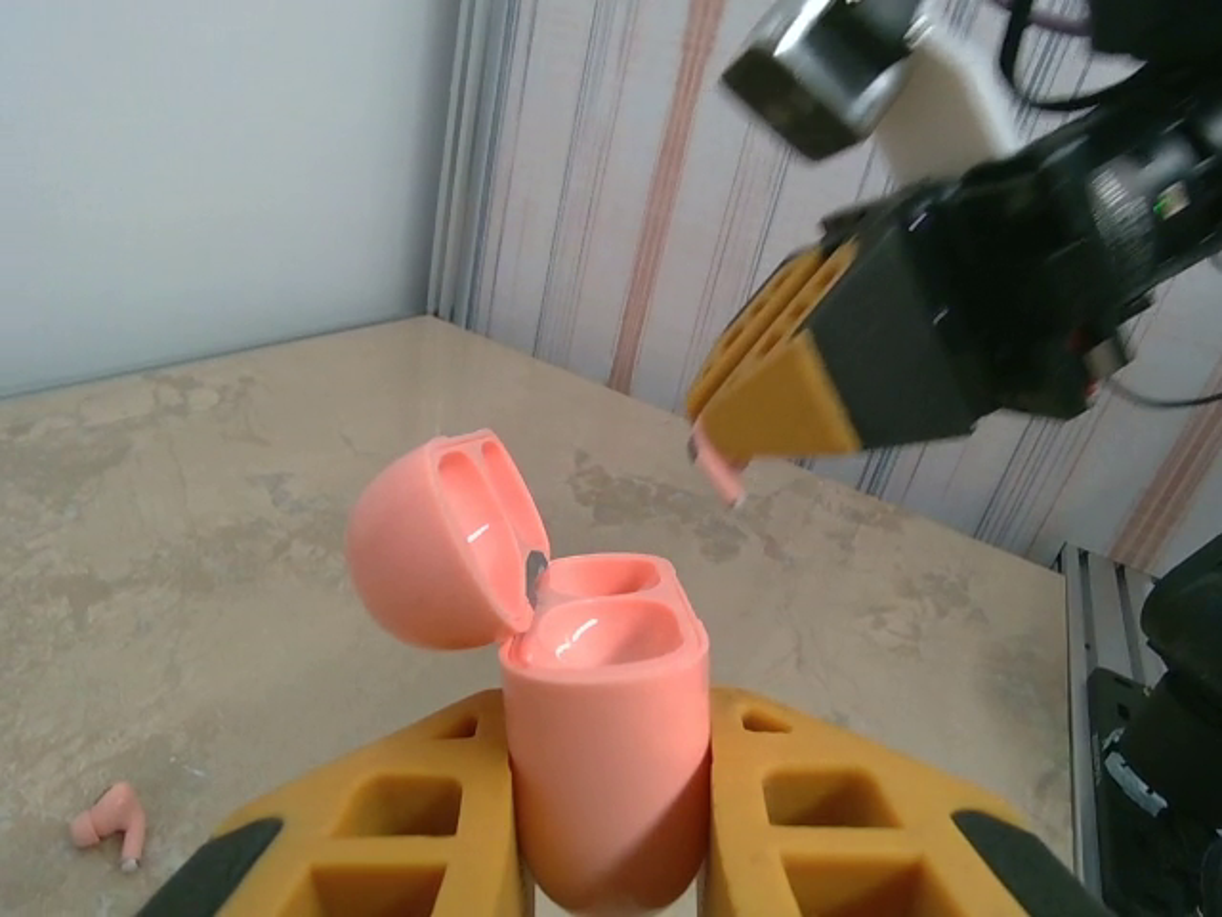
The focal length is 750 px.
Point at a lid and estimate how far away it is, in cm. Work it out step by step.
Location: (447, 535)
Edges: (401, 458), (492, 640)
Size in the image = sqrt((492 - 401)^2 + (640 - 458)^2) = 203 px
Actual size: about 2.1 cm
Distance = focal length * actual size / size in the image = 750 * 2.1 / 203 = 7.8 cm
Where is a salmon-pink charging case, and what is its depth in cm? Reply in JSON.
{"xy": [600, 635], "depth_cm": 7.5}
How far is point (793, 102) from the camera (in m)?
0.202
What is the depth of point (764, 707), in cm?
8.3
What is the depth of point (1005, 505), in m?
0.692
